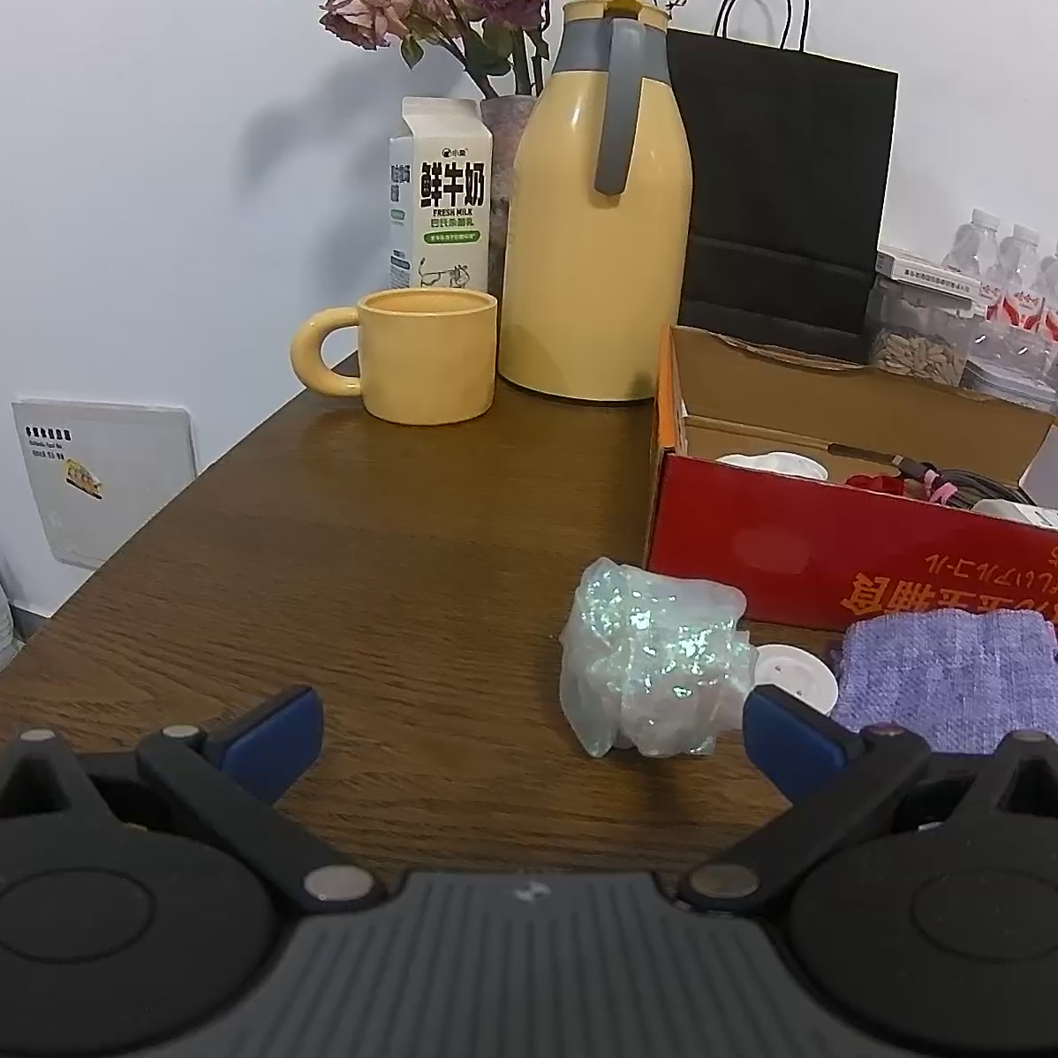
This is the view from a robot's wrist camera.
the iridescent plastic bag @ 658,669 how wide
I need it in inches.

Best guess: 2.2 in.

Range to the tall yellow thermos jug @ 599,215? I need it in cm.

Maybe 41.5 cm.

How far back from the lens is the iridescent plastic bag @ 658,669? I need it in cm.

It's 17.7 cm away.

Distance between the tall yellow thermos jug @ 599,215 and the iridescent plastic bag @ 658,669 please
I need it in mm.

Close to 348 mm.

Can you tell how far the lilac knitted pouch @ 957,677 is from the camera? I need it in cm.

19.4 cm or so.

